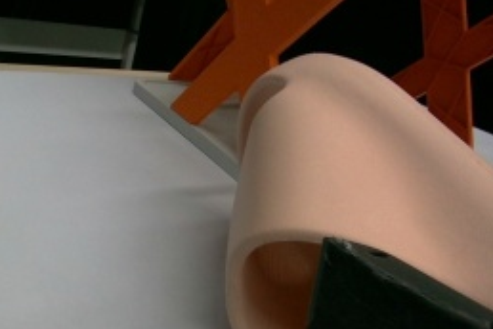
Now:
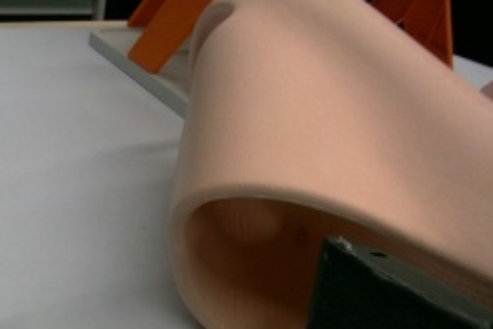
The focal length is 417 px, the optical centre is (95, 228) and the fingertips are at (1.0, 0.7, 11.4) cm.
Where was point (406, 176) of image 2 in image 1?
[433, 234]
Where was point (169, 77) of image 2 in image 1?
[209, 129]
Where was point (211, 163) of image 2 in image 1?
[271, 210]
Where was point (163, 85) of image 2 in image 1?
[203, 135]
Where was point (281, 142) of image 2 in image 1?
[328, 197]
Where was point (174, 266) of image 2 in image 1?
[229, 301]
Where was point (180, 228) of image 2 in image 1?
[240, 265]
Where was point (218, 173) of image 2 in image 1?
[275, 218]
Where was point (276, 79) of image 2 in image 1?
[322, 144]
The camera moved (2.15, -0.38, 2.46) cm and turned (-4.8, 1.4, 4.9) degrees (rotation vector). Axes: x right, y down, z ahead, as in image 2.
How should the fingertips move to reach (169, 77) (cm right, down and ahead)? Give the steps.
Match in image 1: (209, 129)
Lens distortion: small
Corrected for the turn = (209, 129) rotated by (4.8, -1.4, -4.9) degrees = (190, 83)
Disparity in x = 190 - 169 = 21 px
Pixels from centre = 190 - 95 = 95 px
Depth = (focal length × move right - pixels from centre × move ahead) / disparity = (417 × 2.15 - 95 × 2.46) / 21 = (896.55 - 233.7) / 21 = 662.85 / 21 = 31.6 cm
Right of the camera = (x - centre x) × depth / focal length = (169 - 95) × 31.6 / 417 = 5.6 cm
Down from the camera = (y - centre y) × depth / focal length = (77 - 228) × 31.6 / 417 = -11.4 cm
From the fingertips = (right, down, depth) - fingertips = (5.6, -11.4, 31.6) - (1.0, 0.7, 11.4) = (4.6, -12.1, 20.2) cm
Between the fingers? no
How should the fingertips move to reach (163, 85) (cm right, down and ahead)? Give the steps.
Match in image 1: (203, 135)
Lens distortion: small
Corrected for the turn = (203, 135) rotated by (4.8, -1.4, -4.9) degrees = (185, 90)
Disparity in x = 185 - 163 = 22 px
Pixels from centre = 185 - 95 = 90 px
Depth = (focal length × move right - pixels from centre × move ahead) / disparity = (417 × 2.15 - 90 × 2.46) / 22 = (896.55 - 221.4) / 22 = 675.15 / 22 = 30.7 cm
Right of the camera = (x - centre x) × depth / focal length = (163 - 95) × 30.7 / 417 = 5.0 cm
Down from the camera = (y - centre y) × depth / focal length = (85 - 228) × 30.7 / 417 = -10.5 cm
From the fingertips = (right, down, depth) - fingertips = (5.0, -10.5, 30.7) - (1.0, 0.7, 11.4) = (4.0, -11.2, 19.3) cm
Between the fingers? no
